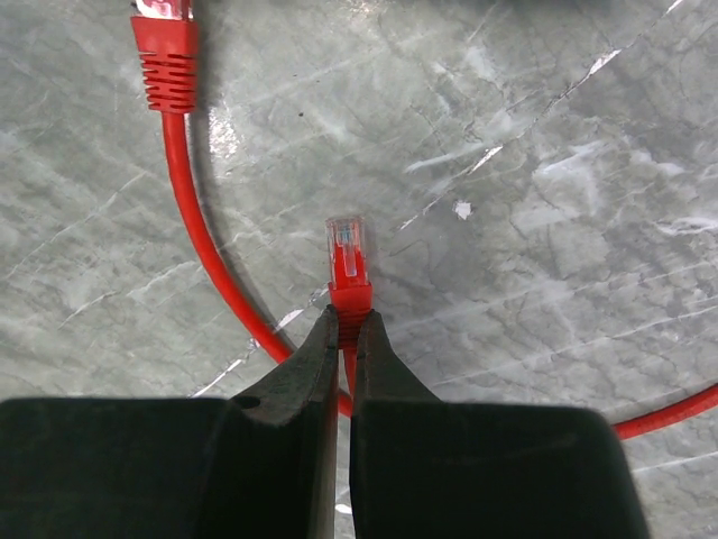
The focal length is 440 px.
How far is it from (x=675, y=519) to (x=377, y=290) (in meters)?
0.184

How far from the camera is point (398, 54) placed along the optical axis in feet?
0.403

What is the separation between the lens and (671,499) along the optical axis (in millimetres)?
197

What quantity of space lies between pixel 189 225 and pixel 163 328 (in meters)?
0.045

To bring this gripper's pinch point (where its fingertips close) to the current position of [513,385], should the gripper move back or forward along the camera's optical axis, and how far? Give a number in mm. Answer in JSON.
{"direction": "forward", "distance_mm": 20}

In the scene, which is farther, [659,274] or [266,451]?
[659,274]

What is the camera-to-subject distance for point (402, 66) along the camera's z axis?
124 mm

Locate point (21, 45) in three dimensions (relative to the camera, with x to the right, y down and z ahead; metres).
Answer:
(-0.095, -0.061, 0.120)

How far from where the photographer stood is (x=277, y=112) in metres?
0.128

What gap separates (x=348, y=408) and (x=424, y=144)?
0.289 feet

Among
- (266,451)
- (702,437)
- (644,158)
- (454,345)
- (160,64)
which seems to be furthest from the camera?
(702,437)

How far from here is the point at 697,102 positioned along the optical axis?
0.424 feet

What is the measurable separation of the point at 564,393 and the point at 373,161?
0.385ft

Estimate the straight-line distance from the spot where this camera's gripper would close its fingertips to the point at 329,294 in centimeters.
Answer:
1.2

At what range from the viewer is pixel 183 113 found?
122mm

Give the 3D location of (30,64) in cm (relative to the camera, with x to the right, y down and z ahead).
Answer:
(-9.4, -5.6, 12.2)

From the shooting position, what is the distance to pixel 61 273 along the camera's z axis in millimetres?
147

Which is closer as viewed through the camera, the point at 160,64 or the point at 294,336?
the point at 160,64

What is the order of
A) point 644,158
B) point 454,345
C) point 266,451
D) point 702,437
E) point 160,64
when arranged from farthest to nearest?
point 702,437
point 454,345
point 644,158
point 160,64
point 266,451

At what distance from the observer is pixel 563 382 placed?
0.556ft

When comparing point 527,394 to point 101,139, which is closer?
point 101,139

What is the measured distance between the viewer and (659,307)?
15.7 cm

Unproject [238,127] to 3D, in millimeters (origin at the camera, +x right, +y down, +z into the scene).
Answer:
(-38, -41, 130)

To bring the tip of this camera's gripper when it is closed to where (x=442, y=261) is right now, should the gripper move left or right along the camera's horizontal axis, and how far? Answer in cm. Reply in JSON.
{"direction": "right", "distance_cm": 3.0}

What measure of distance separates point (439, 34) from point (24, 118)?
0.399ft

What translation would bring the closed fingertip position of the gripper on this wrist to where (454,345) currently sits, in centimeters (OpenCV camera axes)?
(3.7, 1.0, 1.2)

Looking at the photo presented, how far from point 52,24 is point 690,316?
223mm
